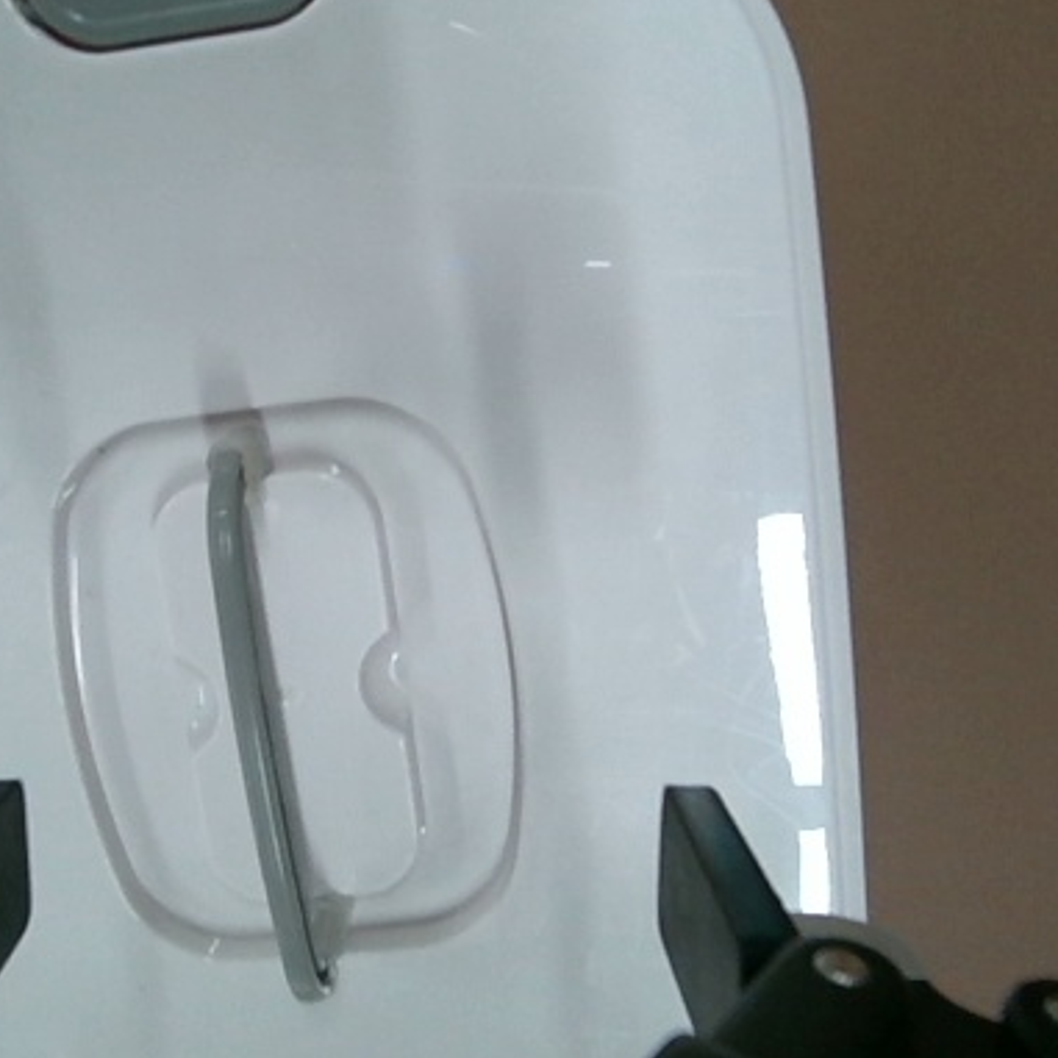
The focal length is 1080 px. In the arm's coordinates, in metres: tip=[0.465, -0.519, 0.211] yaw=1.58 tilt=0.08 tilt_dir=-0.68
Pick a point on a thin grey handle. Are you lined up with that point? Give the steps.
Thin grey handle: pixel (251, 676)
Spot straight below the gripper: (378, 685)
Gap right in the image ≈ -0.026 m
Gap up in the image ≈ 0.003 m
Image right, in the arm's axes = (cos(yaw), sin(yaw)) = (cos(1.58), sin(1.58)) = (-0.009, 1.000)
Image up, in the arm's axes = (-sin(yaw), cos(yaw)) = (-1.000, -0.009)
Move = gap right * image right + gap up * image up = -0.026 * (-0.009, 1.000) + 0.003 * (-1.000, -0.009) = (-0.003, -0.026) m
New position = tip + move = (0.465, -0.519) + (-0.003, -0.026) = (0.462, -0.545) m
Length of the move = sqrt((-0.003)^2 + (-0.026)^2) = 0.026 m
Lined up (within 0.02 m)? 0.026 >= 0.02, so no
